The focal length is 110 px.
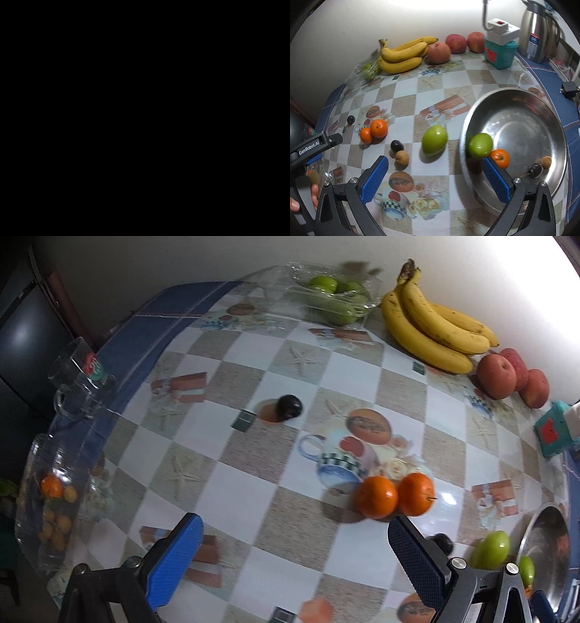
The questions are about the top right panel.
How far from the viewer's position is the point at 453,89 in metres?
0.242

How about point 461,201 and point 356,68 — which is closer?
point 461,201

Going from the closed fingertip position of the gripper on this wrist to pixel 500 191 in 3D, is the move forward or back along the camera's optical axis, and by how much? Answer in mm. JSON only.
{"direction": "back", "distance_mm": 66}

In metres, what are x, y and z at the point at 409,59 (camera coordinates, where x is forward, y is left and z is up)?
(0.297, 0.076, 0.204)

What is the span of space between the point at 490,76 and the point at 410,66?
0.234 m

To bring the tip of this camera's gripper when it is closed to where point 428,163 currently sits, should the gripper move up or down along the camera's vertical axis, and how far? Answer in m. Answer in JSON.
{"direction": "down", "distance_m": 0.029}

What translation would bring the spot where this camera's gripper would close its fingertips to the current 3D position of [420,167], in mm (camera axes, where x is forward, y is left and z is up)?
(55, 26, -37)

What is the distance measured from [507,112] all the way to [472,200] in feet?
0.577

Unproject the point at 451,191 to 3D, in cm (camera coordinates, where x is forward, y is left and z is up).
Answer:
(15.4, -2.7, -10.7)

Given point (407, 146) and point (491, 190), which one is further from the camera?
point (407, 146)

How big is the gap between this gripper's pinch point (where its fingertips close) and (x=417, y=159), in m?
0.074

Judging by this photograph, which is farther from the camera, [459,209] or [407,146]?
[407,146]

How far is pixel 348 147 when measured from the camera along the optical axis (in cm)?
24.3

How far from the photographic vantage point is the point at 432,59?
0.284m

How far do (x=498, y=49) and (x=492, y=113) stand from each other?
17.3 centimetres

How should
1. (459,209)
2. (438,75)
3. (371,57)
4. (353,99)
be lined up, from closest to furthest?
1. (459,209)
2. (438,75)
3. (353,99)
4. (371,57)

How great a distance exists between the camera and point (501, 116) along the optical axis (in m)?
0.189

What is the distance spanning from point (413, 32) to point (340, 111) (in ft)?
1.389

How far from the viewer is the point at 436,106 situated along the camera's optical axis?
23.2cm

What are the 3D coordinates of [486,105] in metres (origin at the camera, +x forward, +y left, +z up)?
(0.183, -0.095, 0.035)

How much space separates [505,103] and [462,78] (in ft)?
0.399

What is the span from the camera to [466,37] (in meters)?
0.310

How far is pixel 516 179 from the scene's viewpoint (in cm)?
6.1

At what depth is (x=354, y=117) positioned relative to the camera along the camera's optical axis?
0.948ft

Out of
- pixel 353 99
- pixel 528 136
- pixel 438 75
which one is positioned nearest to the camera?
pixel 528 136

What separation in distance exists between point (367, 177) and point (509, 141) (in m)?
0.211

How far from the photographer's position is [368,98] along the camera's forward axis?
0.307 metres
